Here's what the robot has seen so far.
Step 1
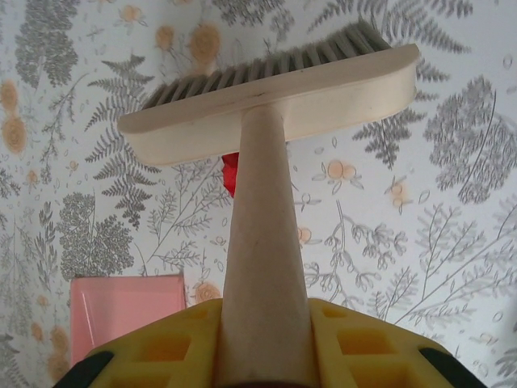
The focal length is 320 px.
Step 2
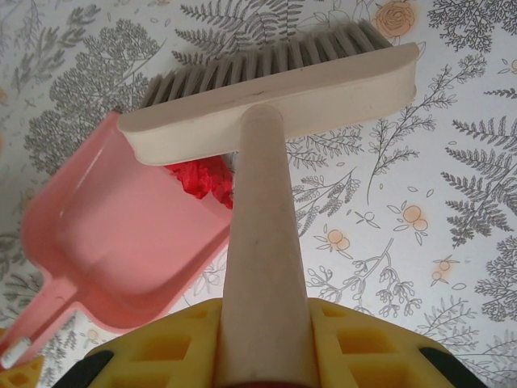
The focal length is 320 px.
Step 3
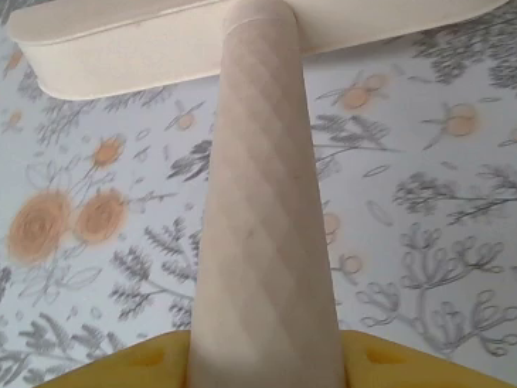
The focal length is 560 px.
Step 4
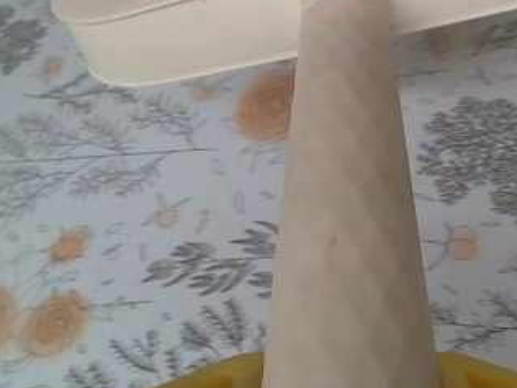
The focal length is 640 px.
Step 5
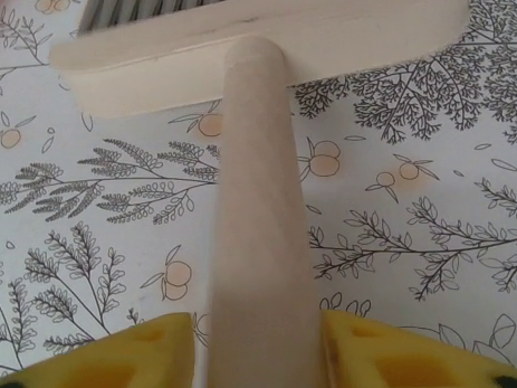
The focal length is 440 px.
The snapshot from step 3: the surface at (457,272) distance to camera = 198mm
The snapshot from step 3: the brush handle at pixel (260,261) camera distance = 85mm
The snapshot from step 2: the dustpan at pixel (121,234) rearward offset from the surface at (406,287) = 36mm
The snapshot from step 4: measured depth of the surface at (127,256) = 301mm
